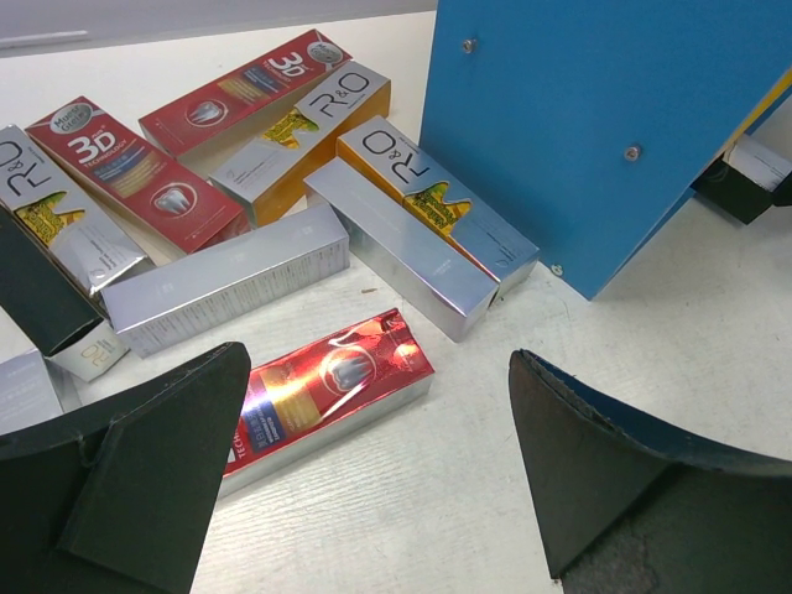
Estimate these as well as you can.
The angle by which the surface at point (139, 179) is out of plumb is 88 degrees.
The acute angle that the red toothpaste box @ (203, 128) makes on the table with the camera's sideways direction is 47 degrees.
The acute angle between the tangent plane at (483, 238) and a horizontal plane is 1 degree.
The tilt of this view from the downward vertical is 30 degrees.
